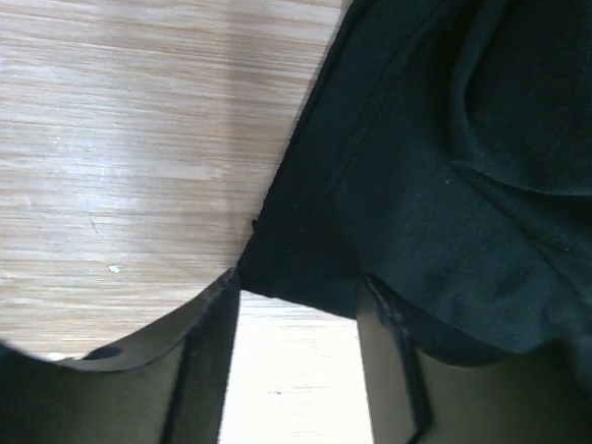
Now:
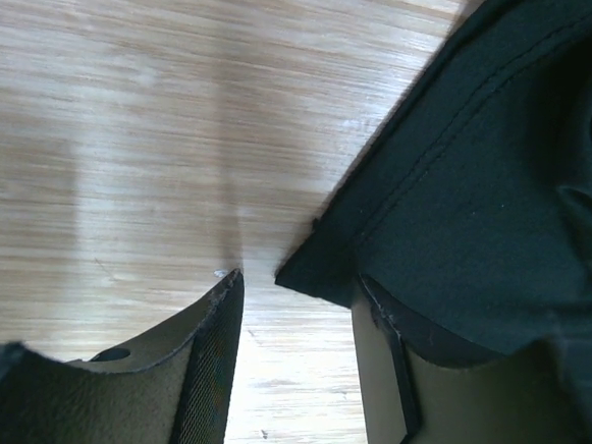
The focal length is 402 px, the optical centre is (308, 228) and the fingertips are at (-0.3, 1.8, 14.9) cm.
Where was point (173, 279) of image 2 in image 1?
[66, 276]
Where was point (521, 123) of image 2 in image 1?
[423, 98]
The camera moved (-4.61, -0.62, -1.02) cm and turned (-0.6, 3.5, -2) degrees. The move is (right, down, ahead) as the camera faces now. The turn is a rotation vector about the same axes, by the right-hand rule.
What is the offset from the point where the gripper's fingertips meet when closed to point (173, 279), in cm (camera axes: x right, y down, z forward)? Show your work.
Match in image 1: (66, 276)
Lens distortion: small
Corrected for the turn = (66, 276) rotated by (0.6, -3.5, 2) degrees = (30, 264)
Disparity in x = 30 - 173 = -143 px
Pixels from centre = 30 - 308 = -278 px
Depth = (focal length * move right - pixels from centre * move ahead) / disparity = (402 * (-4.61) - (-278) * (-1.02)) / (-143) = (-1853.22 - 283.56) / (-143) = -2136.78 / (-143) = 14.9 cm
Right of the camera = (x - centre x) * depth / focal length = (173 - 308) * 14.9 / 402 = -5.0 cm
Down from the camera = (y - centre y) * depth / focal length = (279 - 228) * 14.9 / 402 = 1.9 cm
Offset = (right, down, depth) - fingertips = (-5.0, 1.9, 14.9) - (-0.3, 1.8, 14.9) = (-4.7, 0.1, 0.0) cm
Between the fingers? maybe
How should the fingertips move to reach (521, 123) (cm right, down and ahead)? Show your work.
Match in image 1: (423, 98)
Lens distortion: small
Corrected for the turn = (423, 98) rotated by (0.6, -3.5, 2) degrees = (402, 99)
Disparity in x = 402 - 521 = -119 px
Pixels from centre = 402 - 308 = 94 px
Depth = (focal length * move right - pixels from centre * move ahead) / disparity = (402 * (-4.61) - 94 * (-1.02)) / (-119) = (-1853.22 - (-95.88)) / (-119) = -1757.34 / (-119) = 14.8 cm
Right of the camera = (x - centre x) * depth / focal length = (521 - 308) * 14.8 / 402 = 7.8 cm
Down from the camera = (y - centre y) * depth / focal length = (123 - 228) * 14.8 / 402 = -3.9 cm
Offset = (right, down, depth) - fingertips = (7.8, -3.9, 14.8) - (-0.3, 1.8, 14.9) = (8.1, -5.7, -0.1) cm
Between the fingers? no
